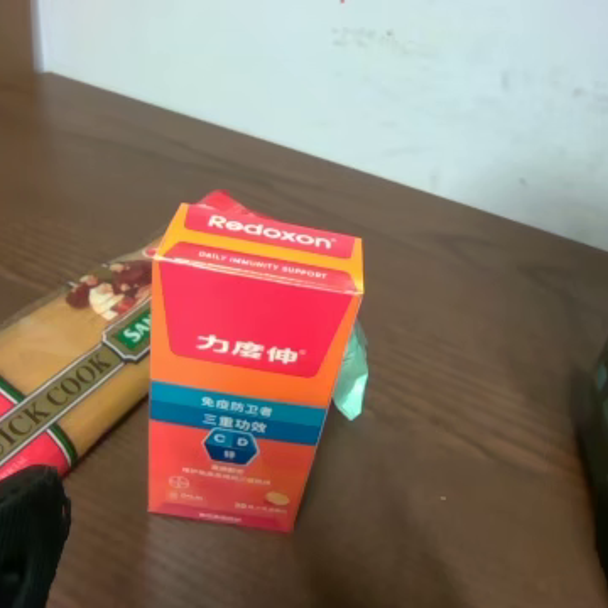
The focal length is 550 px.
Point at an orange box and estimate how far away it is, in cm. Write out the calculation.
Pixel: (247, 365)
Edges: (151, 354), (334, 382)
Apparent size = √((334 - 151)² + (382 - 354)²) = 185 px
Physical size ≈ 6.6 cm
Distance from the camera = focal length · physical size / apparent size = 550 · 6.6 / 185 = 19.6 cm
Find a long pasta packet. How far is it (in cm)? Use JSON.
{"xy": [9, 414], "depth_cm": 24.4}
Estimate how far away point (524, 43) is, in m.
0.516
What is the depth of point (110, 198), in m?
0.472
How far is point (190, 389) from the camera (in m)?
0.204
